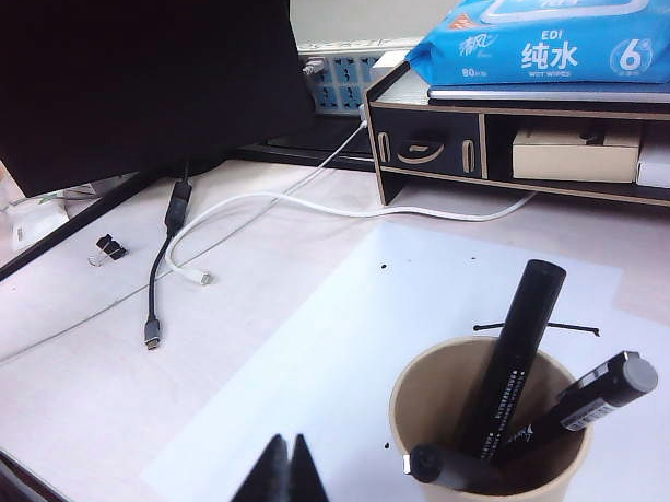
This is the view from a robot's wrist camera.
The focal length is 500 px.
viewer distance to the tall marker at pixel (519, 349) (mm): 202
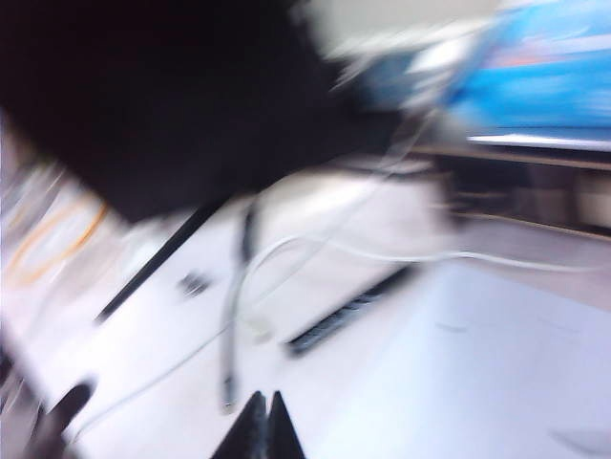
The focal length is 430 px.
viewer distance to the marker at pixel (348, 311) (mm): 399
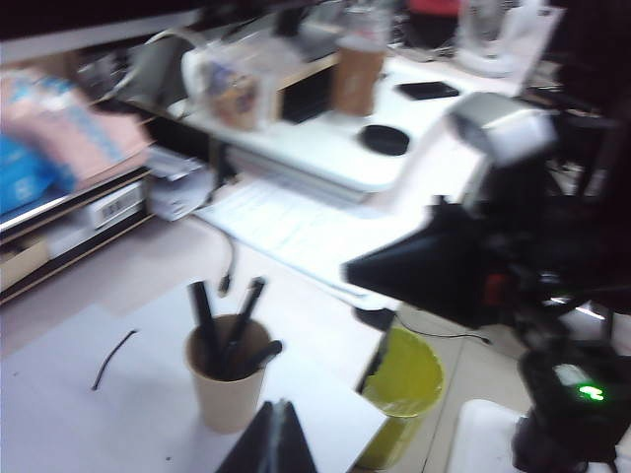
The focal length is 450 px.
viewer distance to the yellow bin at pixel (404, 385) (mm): 1158
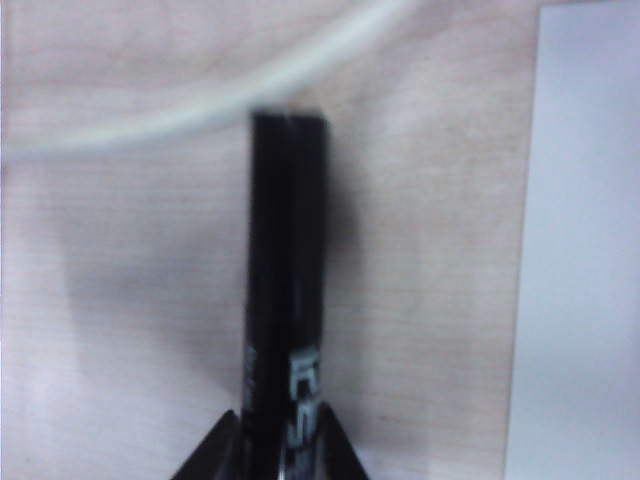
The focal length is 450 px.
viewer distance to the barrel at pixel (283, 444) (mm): 86
